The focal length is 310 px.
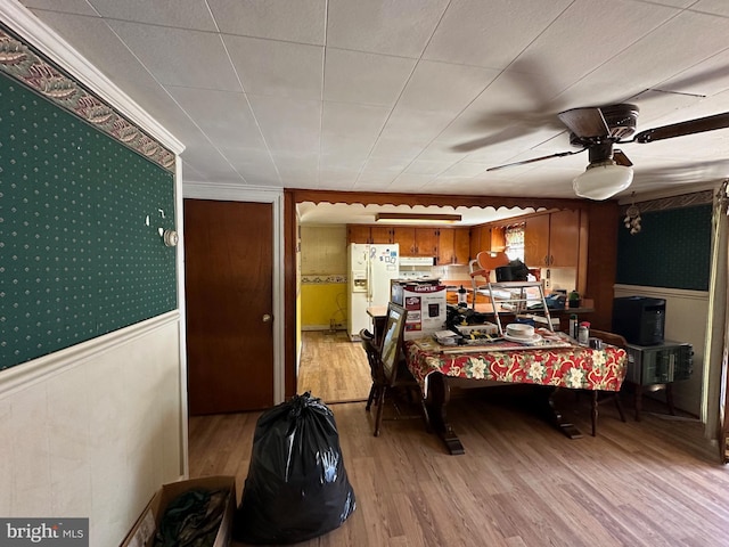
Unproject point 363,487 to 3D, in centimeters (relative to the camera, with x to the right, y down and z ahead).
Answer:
(0, 133, 190)

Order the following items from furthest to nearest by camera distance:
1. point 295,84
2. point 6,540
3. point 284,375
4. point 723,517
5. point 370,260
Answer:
point 370,260 > point 284,375 > point 723,517 > point 295,84 > point 6,540

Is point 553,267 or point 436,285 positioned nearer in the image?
point 436,285

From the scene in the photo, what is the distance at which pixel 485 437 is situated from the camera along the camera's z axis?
246 cm

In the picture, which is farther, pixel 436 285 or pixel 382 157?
pixel 436 285

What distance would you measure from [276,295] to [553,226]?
3.32 metres

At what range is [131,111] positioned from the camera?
1.32m

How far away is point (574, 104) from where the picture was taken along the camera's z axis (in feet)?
4.28

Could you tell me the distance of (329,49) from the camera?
979mm

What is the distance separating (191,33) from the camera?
912mm

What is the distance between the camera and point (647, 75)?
1105mm

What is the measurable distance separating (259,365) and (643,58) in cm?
309

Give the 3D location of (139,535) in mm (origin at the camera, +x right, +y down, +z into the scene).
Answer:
(-983, 1143, 1338)

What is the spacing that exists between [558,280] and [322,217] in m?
3.43

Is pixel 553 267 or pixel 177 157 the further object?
pixel 553 267

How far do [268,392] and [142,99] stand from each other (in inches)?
96.4

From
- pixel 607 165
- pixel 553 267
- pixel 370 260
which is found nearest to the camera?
pixel 607 165

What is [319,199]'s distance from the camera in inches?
118

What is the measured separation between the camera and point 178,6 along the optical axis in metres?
0.82

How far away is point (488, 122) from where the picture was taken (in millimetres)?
1482

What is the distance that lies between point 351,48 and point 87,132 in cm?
96

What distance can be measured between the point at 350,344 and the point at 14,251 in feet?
14.8

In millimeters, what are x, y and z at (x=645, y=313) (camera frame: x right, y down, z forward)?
(2498, 360, 2723)
